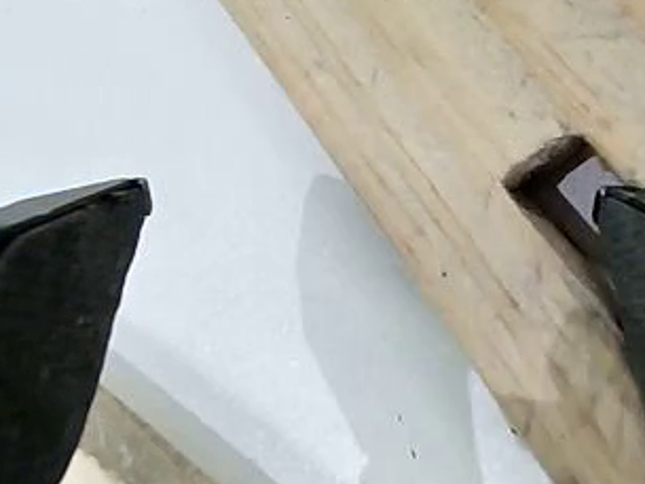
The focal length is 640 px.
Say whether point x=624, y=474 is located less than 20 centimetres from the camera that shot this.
Yes.

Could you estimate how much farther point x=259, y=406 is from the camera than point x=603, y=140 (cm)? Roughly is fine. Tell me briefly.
About 4 centimetres further away.

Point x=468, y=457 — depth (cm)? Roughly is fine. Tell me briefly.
Maybe 12 centimetres.

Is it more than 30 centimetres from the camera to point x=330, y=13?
No.

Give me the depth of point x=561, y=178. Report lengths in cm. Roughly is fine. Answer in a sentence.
I'd say 10 centimetres.

